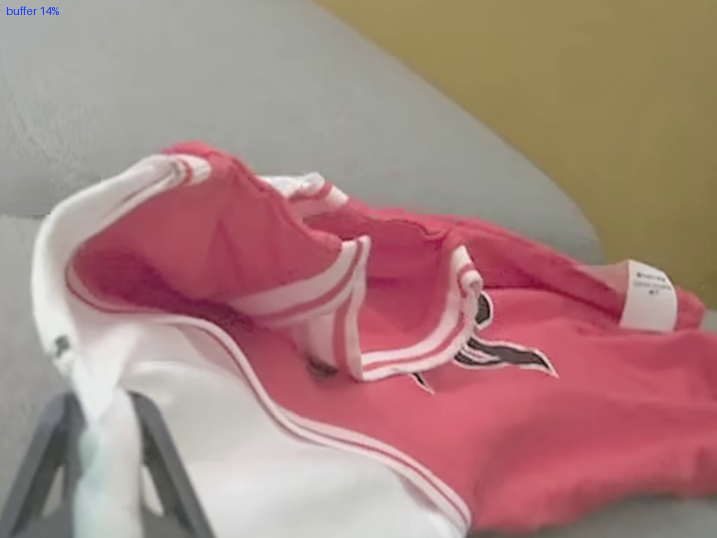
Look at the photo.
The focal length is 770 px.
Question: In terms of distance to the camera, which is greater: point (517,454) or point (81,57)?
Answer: point (81,57)

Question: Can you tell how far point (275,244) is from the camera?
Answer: 19.6 centimetres

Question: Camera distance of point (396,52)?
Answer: 114.6 centimetres

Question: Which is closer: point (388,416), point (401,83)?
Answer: point (388,416)

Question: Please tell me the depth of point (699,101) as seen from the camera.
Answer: 80.3 centimetres

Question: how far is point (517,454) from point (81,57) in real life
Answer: 49.0 centimetres

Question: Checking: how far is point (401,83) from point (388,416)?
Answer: 66.7 centimetres

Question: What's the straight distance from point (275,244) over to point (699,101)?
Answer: 69.1 centimetres

